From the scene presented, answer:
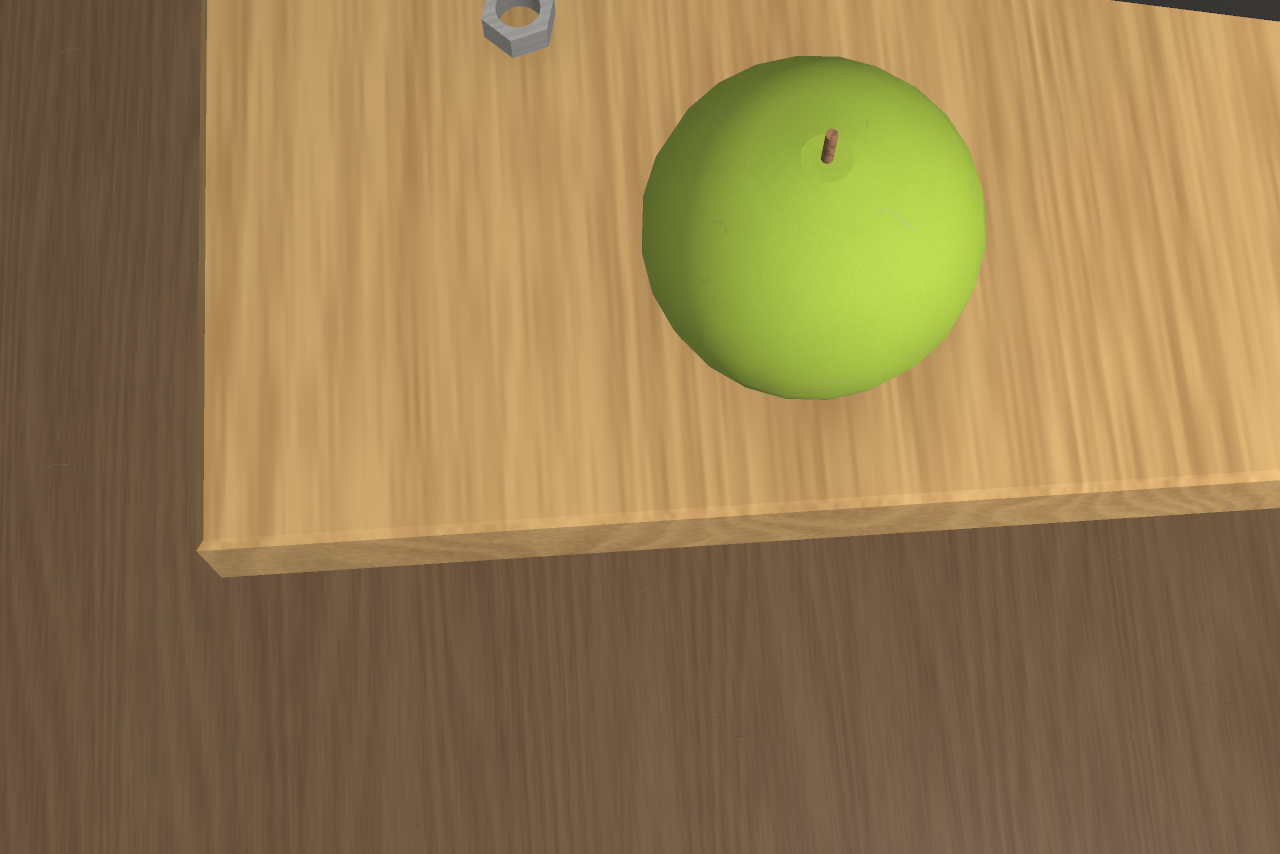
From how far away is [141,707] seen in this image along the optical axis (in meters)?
1.19

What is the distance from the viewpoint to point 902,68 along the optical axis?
17.44 inches

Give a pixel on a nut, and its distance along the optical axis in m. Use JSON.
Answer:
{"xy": [518, 36], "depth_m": 0.436}

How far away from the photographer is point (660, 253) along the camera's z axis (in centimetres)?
37.7

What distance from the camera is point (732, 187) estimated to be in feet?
1.19

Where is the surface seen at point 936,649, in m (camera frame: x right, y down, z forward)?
(0.195, 0.146, 1.197)

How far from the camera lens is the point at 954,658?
1195mm

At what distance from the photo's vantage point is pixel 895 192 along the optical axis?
0.36m

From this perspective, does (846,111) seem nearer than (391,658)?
Yes

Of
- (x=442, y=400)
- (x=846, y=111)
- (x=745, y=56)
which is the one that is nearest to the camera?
(x=846, y=111)

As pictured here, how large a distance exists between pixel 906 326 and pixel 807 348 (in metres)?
0.02

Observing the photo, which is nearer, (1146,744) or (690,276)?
(690,276)

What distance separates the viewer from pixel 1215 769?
46.16 inches

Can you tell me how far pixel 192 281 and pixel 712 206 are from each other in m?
0.97

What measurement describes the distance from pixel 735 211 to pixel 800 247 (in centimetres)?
1.5

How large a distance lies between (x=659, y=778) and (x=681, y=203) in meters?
0.85

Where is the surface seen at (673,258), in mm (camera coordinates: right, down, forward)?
(7, -35, 374)

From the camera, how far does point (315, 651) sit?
1197 mm
